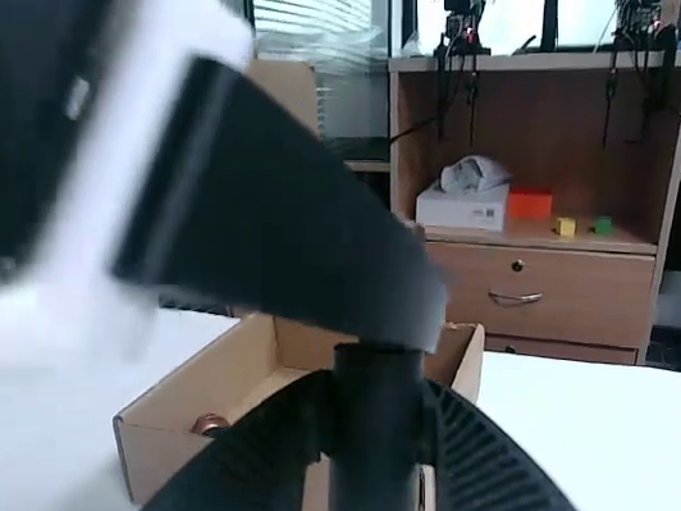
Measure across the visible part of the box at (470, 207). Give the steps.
Real size ~ 18.3 cm
Endpoints: (416, 206), (504, 208)
Size in pixels = sqrt((504 - 416)**2 + (208 - 206)**2) = 88 px
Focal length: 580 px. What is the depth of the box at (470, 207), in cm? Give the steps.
Depth = focal length * real size / size in pixels = 580 * 18.3 / 88 = 120.6 cm
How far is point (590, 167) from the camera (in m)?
1.28
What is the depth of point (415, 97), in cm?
119.4
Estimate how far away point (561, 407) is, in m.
0.38
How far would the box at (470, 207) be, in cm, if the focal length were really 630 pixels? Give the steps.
Depth = focal length * real size / size in pixels = 630 * 18.3 / 88 = 131.0 cm
